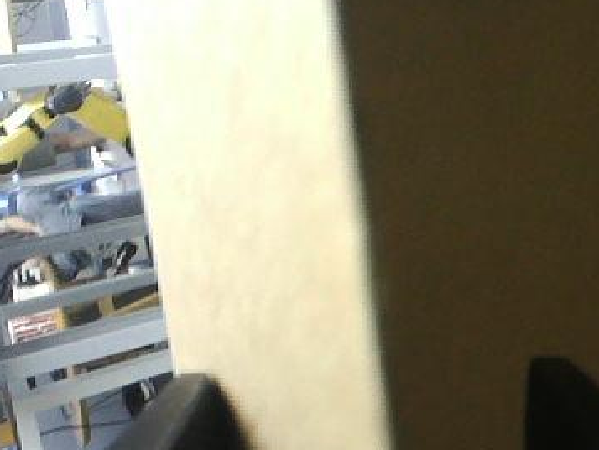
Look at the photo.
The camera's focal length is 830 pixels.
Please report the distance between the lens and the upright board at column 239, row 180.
Approximately 0.104 meters
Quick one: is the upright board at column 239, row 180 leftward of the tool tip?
Yes
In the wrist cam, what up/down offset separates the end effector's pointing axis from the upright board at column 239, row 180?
0.038 meters up
